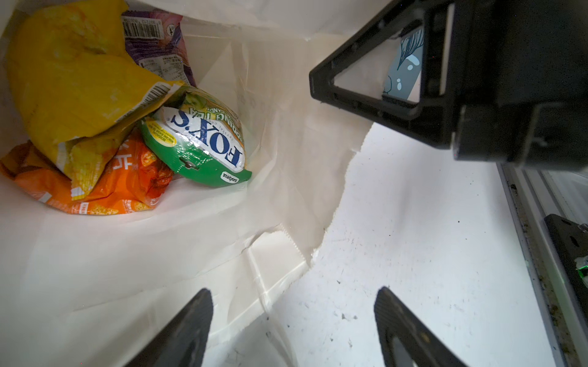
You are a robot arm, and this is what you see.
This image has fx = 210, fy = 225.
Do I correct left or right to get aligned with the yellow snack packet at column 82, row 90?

left

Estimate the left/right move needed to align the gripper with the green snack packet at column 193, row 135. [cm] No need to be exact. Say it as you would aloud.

left nine centimetres

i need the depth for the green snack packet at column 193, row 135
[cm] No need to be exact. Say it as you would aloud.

nineteen centimetres

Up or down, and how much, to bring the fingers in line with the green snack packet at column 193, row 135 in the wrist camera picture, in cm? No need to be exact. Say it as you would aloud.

up four centimetres

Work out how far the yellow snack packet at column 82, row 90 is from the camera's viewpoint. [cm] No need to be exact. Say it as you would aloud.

fifteen centimetres

